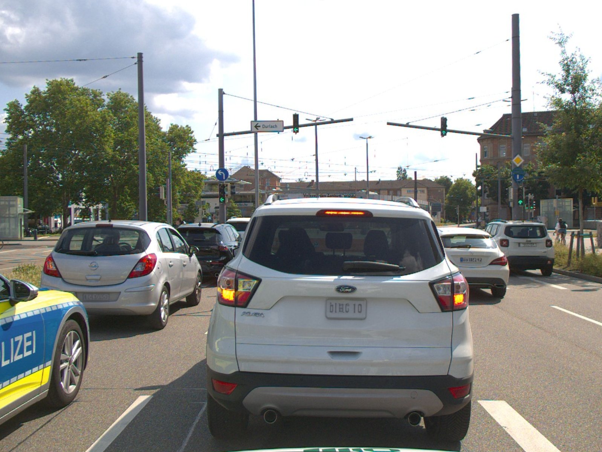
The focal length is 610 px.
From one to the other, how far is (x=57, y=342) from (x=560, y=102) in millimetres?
19358

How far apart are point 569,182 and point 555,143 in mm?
1526

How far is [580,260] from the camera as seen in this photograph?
18905 mm

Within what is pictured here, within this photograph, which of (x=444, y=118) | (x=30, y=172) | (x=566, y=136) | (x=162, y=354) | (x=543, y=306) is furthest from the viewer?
(x=30, y=172)

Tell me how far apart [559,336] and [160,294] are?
5.61 m

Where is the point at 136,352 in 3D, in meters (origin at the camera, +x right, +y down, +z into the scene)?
(-1.92, 1.41, 7.15)

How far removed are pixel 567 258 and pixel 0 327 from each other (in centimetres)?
2085

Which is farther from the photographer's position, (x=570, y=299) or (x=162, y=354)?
(x=570, y=299)

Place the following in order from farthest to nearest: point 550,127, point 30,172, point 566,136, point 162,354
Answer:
point 30,172 > point 550,127 > point 566,136 > point 162,354

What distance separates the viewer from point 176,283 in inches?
363

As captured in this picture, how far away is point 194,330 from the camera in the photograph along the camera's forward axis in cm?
843

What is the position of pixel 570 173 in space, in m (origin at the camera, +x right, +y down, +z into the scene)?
(8.70, -1.62, 19.34)

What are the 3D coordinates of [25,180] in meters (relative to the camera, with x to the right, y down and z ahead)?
(-33.40, -5.19, 74.74)

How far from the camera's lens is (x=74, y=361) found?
5196 mm

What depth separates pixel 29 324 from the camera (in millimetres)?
4250

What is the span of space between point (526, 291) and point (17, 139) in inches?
3168

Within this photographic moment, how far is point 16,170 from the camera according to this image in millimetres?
79561

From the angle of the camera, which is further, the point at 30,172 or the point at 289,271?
the point at 30,172

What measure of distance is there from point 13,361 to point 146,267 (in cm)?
441

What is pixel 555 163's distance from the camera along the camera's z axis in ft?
66.9

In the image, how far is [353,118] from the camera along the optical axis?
30.9 m

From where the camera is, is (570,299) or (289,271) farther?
(570,299)

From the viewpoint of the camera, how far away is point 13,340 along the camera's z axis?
3.95 m
